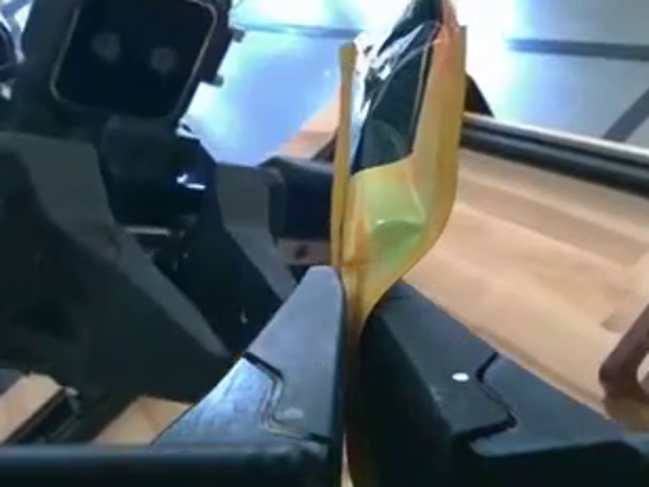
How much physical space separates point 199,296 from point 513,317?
0.962 ft

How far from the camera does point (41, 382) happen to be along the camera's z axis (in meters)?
0.661

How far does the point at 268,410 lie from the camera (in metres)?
0.064

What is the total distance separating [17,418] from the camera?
2.076 feet

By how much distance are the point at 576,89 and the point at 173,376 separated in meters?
2.088

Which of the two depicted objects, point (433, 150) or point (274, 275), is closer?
point (433, 150)

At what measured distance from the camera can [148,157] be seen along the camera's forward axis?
20.8 cm

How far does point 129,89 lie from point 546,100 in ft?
6.651

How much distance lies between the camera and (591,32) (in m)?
2.183

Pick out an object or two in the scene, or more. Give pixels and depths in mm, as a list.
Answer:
- orange sachet (392, 159): 104 mm

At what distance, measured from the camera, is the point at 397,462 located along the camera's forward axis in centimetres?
8.6

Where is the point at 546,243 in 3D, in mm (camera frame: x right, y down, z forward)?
(150, -1, 472)

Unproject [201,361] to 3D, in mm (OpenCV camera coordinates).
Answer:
(-25, 23, 138)

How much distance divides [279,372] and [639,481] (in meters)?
0.040

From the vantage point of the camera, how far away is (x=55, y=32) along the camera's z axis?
0.189 m

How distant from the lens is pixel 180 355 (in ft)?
0.460

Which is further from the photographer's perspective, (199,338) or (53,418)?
(53,418)

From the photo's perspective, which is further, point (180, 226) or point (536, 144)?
point (536, 144)
